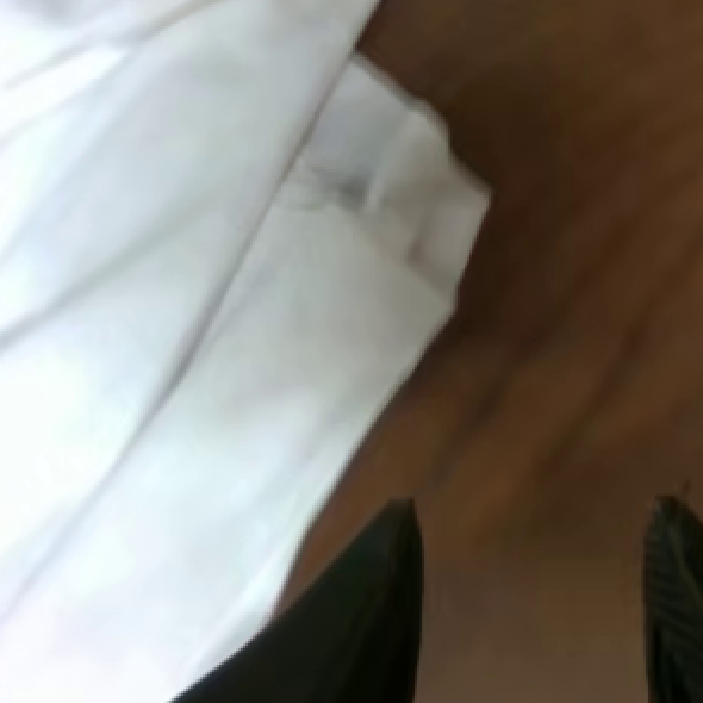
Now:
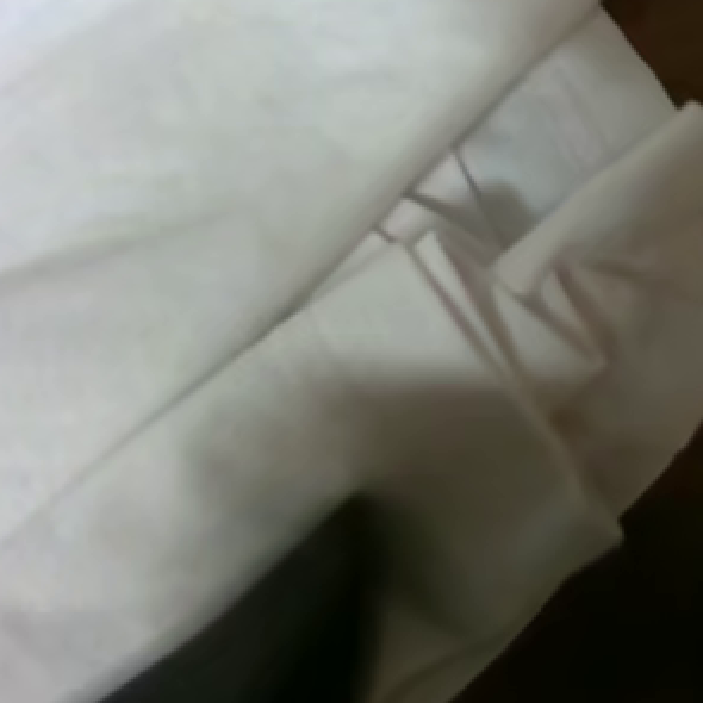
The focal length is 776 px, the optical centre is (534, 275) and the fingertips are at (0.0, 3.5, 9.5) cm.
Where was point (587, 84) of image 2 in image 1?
[359, 96]
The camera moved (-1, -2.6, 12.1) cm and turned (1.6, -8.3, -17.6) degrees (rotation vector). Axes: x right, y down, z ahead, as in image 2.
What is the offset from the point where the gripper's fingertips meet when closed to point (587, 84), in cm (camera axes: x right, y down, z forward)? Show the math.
Same point in image 1: (359, 96)
Lens distortion: small
With the camera's turn undone = (359, 96) rotated by (-1.6, 8.3, 17.6) degrees = (530, 95)
Parallax in x = 530 - 587 = -57 px
Pixels from centre = 530 - 534 = -4 px
Depth = (focal length * move right - pixels from centre * move ahead) / parallax = (776 * (-1) - (-4) * 12.1) / (-57) = (-776 - (-48.4)) / (-57) = -727.6 / (-57) = 12.8 cm
Right of the camera = (x - centre x) * depth / focal length = (587 - 534) * 12.8 / 776 = 0.9 cm
Down from the camera = (y - centre y) * depth / focal length = (84 - 275) * 12.8 / 776 = -3.2 cm
Offset = (right, down, depth) - fingertips = (0.9, -3.2, 12.8) - (0.0, 3.5, 9.5) = (0.9, -6.7, 3.3) cm
Is that point where the fingertips would close? no
